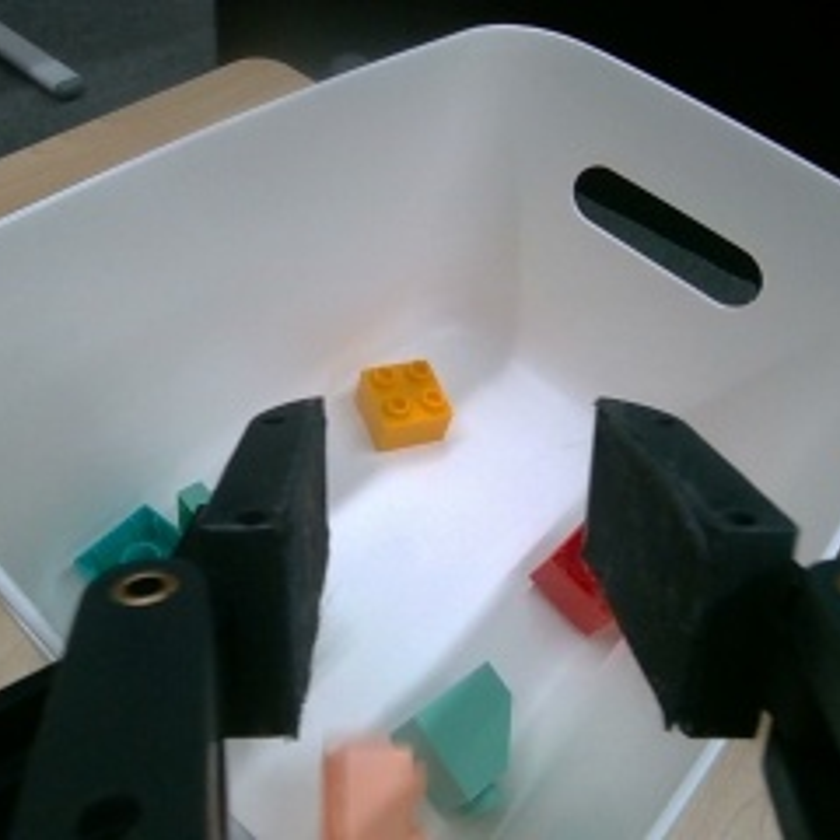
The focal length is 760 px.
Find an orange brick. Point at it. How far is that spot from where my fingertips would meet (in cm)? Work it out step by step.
Where the fingertips would meet: at (450, 471), depth: about 11.4 cm
Orange brick: at (404, 404), depth: about 32.0 cm
Forward = object depth - fingertip depth = 32.0 - 11.4 = 20.6 cm
Right of the fingertips: about -0.2 cm
Down from the fingertips: about -1.5 cm
Straight-line distance = sqrt(forward^2 + right^2 + down^2) = sqrt(20.6^2 + (-0.2)^2 + (-1.5)^2) = 20.7 cm
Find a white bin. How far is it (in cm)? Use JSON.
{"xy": [344, 236], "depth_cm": 28.5}
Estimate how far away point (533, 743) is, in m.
0.261
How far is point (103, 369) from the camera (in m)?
0.225
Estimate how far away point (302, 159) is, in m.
0.241
